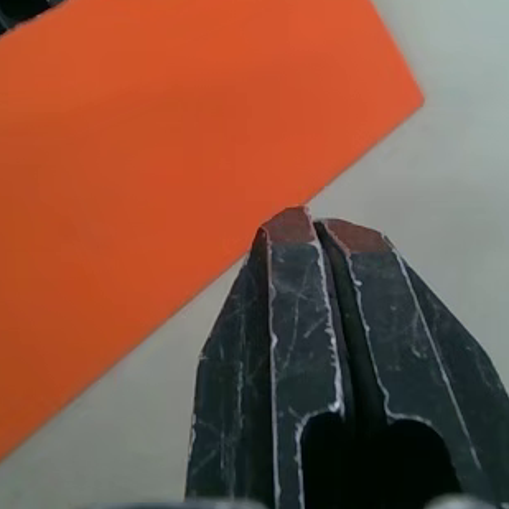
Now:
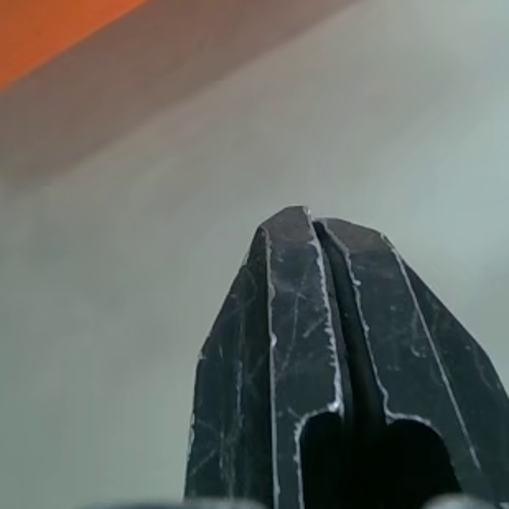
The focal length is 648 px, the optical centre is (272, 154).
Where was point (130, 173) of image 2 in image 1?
out of view
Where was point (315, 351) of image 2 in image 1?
on the gripper
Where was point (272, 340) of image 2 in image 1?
on the gripper
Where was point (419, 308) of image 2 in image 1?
on the gripper
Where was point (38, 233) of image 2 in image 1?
out of view
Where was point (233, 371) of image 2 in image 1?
on the gripper
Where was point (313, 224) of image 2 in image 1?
on the gripper
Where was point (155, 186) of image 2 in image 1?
out of view
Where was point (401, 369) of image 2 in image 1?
on the gripper
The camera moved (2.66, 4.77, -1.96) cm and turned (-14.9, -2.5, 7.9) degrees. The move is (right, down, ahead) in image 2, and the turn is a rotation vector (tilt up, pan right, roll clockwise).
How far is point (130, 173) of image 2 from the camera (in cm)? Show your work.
Same point in image 1: out of view, so can't triangulate
Estimated depth ≈ 15.1 cm
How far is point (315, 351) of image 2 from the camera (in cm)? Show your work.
Same point in image 1: it moves with the camera, so can't triangulate
Estimated depth ≈ 6.2 cm
